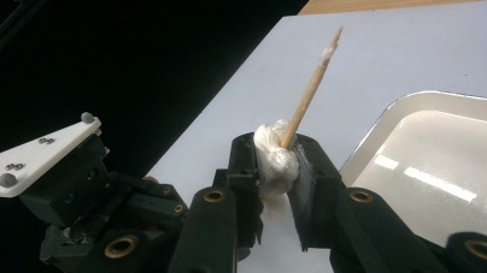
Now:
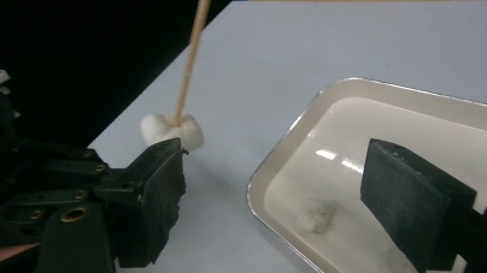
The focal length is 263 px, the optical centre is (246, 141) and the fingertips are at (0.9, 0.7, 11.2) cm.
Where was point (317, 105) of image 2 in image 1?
[386, 120]
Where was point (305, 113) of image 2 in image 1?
[374, 129]
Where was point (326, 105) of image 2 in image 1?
[396, 119]
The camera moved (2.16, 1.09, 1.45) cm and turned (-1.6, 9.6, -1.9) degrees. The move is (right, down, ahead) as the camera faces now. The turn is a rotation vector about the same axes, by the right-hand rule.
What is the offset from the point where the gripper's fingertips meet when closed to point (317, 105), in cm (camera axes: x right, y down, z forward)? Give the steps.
Match in image 1: (386, 120)
Lens distortion: small
Corrected for the turn = (386, 120) rotated by (1.6, -9.6, 1.9) degrees = (335, 118)
Parallax in x = 335 - 317 = 18 px
Pixels from centre = 335 - 246 = 89 px
Depth = (focal length * move right - pixels from centre * move ahead) / parallax = (263 * 2.16 - 89 * 1.45) / 18 = (568.08 - 129.05) / 18 = 439.03 / 18 = 24.4 cm
Right of the camera = (x - centre x) * depth / focal length = (317 - 246) * 24.4 / 263 = 6.6 cm
Down from the camera = (y - centre y) * depth / focal length = (105 - 141) * 24.4 / 263 = -3.3 cm
Offset = (right, down, depth) - fingertips = (6.6, -3.3, 24.4) - (0.9, 0.7, 11.2) = (5.7, -4.0, 13.2) cm
Between the fingers? no
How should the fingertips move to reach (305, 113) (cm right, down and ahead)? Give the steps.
Match in image 1: (374, 129)
Lens distortion: small
Corrected for the turn = (374, 129) rotated by (1.6, -9.6, 1.9) degrees = (324, 126)
Parallax in x = 324 - 305 = 19 px
Pixels from centre = 324 - 246 = 78 px
Depth = (focal length * move right - pixels from centre * move ahead) / parallax = (263 * 2.16 - 78 * 1.45) / 19 = (568.08 - 113.1) / 19 = 454.98 / 19 = 23.9 cm
Right of the camera = (x - centre x) * depth / focal length = (305 - 246) * 23.9 / 263 = 5.4 cm
Down from the camera = (y - centre y) * depth / focal length = (113 - 141) * 23.9 / 263 = -2.5 cm
Offset = (right, down, depth) - fingertips = (5.4, -2.5, 23.9) - (0.9, 0.7, 11.2) = (4.5, -3.2, 12.7) cm
Between the fingers? no
